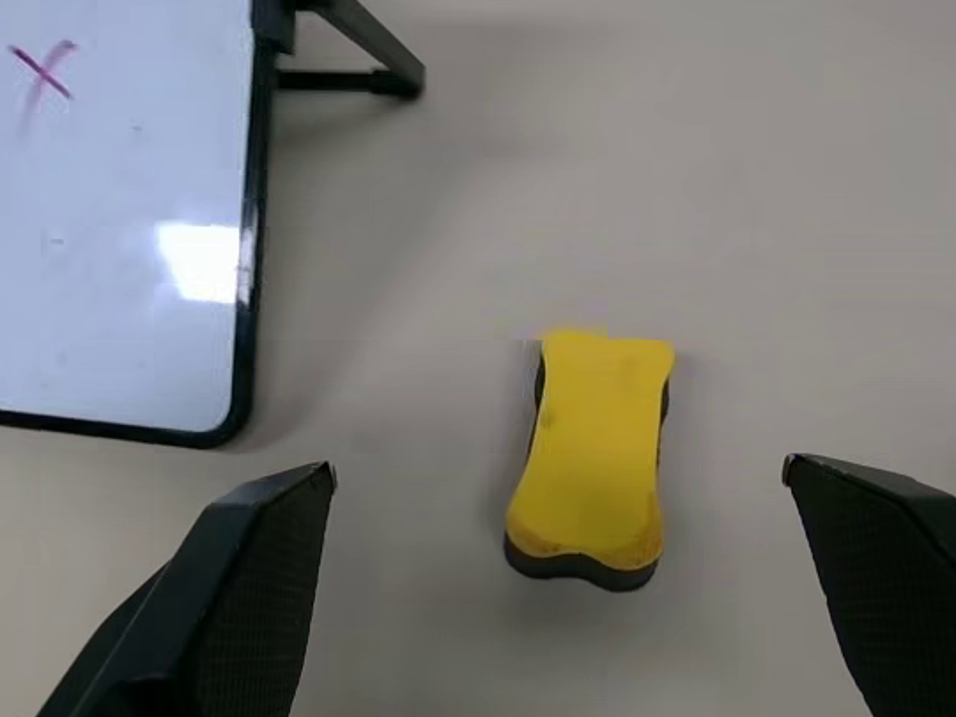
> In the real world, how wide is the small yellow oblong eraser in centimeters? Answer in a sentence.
The breadth of the small yellow oblong eraser is about 3.4 cm.
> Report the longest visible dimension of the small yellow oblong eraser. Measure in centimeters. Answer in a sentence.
A ruler laid along the small yellow oblong eraser would read about 6.7 cm.
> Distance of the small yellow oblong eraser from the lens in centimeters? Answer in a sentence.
Looking through the camera, the small yellow oblong eraser is about 18.2 cm away.
